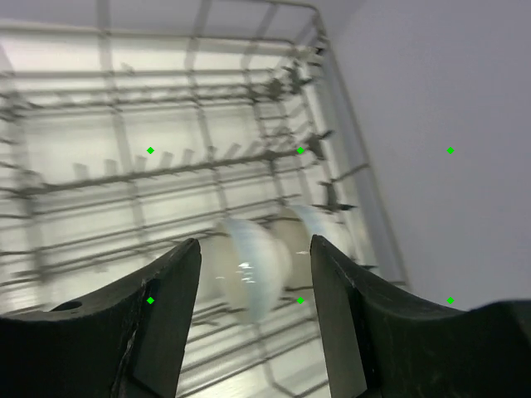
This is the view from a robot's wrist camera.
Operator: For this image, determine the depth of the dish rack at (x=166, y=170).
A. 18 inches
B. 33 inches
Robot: A. 18 inches
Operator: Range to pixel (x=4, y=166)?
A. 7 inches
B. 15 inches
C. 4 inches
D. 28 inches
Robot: B. 15 inches
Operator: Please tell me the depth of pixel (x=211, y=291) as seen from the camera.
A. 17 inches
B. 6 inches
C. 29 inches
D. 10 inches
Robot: A. 17 inches
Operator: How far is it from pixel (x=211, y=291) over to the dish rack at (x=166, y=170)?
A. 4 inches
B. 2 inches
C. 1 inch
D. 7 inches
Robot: D. 7 inches
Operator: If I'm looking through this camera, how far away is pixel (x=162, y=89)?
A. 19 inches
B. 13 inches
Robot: A. 19 inches
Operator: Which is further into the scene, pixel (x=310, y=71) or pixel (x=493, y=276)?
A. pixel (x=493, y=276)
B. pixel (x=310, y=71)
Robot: B. pixel (x=310, y=71)
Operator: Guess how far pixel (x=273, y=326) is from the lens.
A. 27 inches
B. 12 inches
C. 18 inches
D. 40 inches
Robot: C. 18 inches
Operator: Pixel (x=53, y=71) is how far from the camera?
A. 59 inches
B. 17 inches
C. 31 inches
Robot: B. 17 inches
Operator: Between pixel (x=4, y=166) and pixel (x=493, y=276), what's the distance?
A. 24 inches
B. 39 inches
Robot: A. 24 inches
